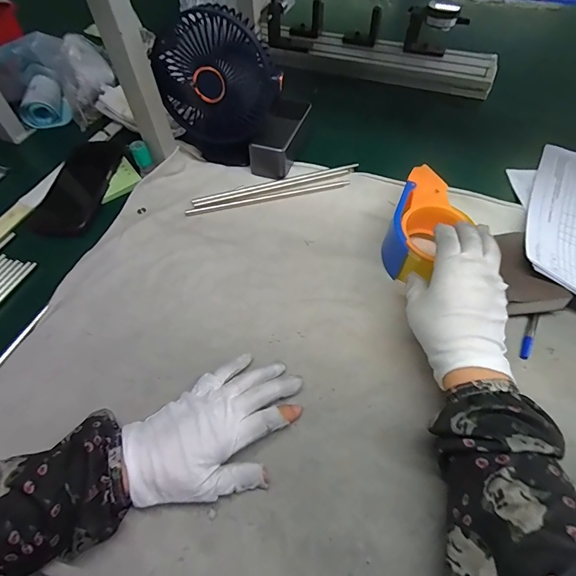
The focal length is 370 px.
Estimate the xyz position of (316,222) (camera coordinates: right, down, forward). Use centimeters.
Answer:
(3.6, -8.5, 48.2)

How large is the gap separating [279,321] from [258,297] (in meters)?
0.040

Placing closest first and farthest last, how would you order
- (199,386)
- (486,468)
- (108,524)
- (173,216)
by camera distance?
(486,468) → (108,524) → (199,386) → (173,216)

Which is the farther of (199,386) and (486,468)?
(199,386)

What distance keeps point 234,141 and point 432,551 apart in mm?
495

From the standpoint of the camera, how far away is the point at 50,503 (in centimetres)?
26.8

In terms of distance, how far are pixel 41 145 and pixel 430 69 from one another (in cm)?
67.8

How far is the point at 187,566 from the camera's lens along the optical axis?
0.284 meters

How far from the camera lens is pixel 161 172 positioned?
20.64 inches

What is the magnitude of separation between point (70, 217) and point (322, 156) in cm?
47.0

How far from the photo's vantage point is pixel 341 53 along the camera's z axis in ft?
2.256

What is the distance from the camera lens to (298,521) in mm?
299

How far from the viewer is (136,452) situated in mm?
292

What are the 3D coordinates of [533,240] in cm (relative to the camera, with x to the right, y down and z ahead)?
(27.4, -5.3, 42.0)

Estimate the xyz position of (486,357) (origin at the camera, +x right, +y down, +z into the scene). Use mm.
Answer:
(150, 52, 286)

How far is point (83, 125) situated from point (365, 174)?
47.6 centimetres

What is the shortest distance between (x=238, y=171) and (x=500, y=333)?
1.300 feet

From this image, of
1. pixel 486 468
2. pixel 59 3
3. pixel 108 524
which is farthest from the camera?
pixel 59 3

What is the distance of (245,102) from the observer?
0.487 meters

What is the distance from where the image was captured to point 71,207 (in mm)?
501

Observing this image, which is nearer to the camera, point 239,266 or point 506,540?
point 506,540

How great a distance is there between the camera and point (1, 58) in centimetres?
61.0

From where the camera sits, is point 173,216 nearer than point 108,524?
No
